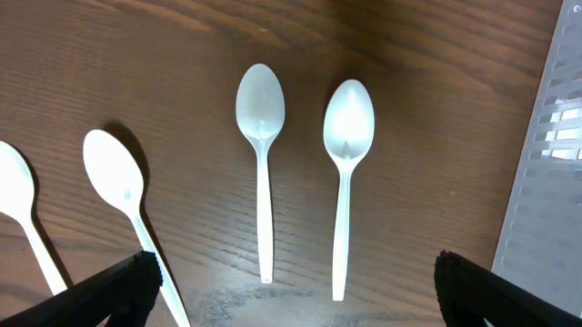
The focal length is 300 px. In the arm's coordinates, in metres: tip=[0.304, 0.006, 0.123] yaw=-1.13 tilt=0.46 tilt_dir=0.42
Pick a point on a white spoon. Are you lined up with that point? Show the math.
White spoon: at (259, 95)
Spot straight below the gripper: (289, 207)
Error right in the picture ≈ -0.023 m
Error up in the picture ≈ 0.086 m
Picture right, in the arm's axes = (cos(yaw), sin(yaw)) = (cos(-1.13), sin(-1.13)) = (0.427, -0.904)
Picture up, in the arm's axes = (-sin(yaw), cos(yaw)) = (0.904, 0.427)
Move = error right · picture right + error up · picture up = -0.023 · (0.427, -0.904) + 0.086 · (0.904, 0.427) = (0.068, 0.058) m
Goal = tip + move = (0.304, 0.006) + (0.068, 0.058) = (0.372, 0.064) m
Length of the move = √(0.068² + 0.058²) = 0.089 m
Lined up (within 0.02 m)? 0.089 ≥ 0.02, so no
